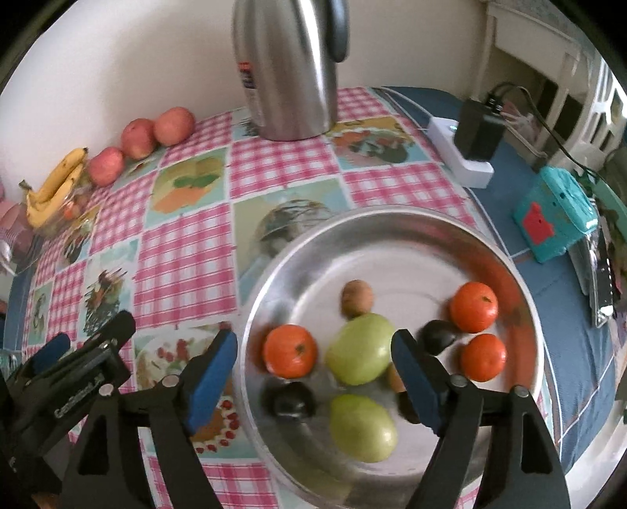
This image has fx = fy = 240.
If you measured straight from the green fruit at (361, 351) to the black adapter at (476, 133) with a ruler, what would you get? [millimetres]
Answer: 241mm.
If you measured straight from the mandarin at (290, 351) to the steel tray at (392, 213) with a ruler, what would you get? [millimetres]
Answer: 128mm.
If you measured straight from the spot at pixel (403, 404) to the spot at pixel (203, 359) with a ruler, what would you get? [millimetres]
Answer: 133mm.
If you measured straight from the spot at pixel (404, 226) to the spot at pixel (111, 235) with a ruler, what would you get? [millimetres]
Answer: 362mm.
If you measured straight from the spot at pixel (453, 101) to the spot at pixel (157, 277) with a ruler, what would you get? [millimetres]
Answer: 584mm.
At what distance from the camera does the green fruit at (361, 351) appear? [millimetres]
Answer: 137mm.
